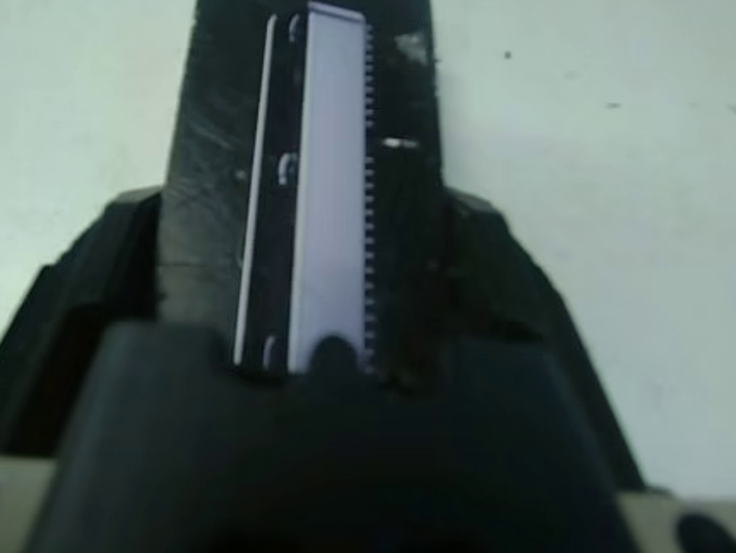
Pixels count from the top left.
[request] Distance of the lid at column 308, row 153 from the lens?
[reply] Approx. 92 mm.
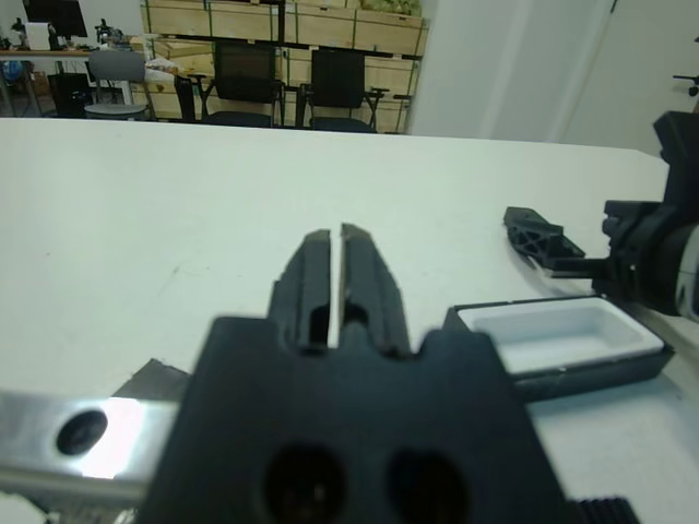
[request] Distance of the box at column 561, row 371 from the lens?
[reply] Approx. 144 mm.
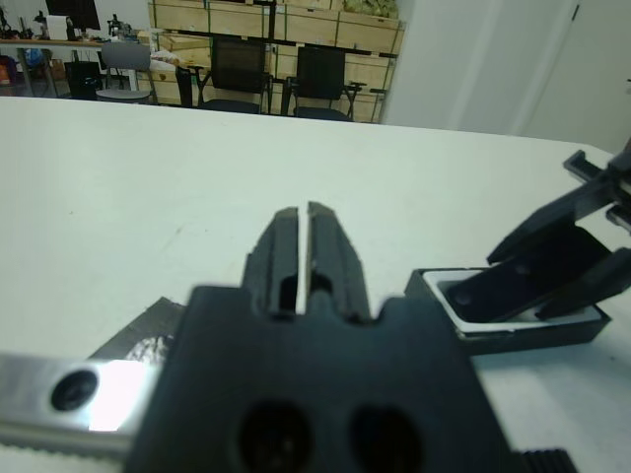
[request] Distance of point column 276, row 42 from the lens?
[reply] Approx. 2286 mm.
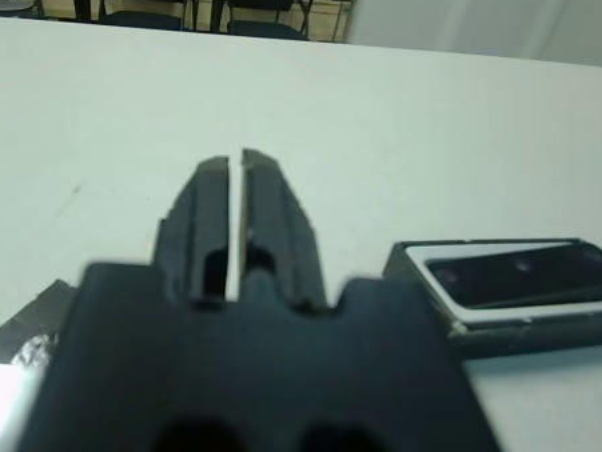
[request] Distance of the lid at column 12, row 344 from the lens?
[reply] Approx. 107 mm.
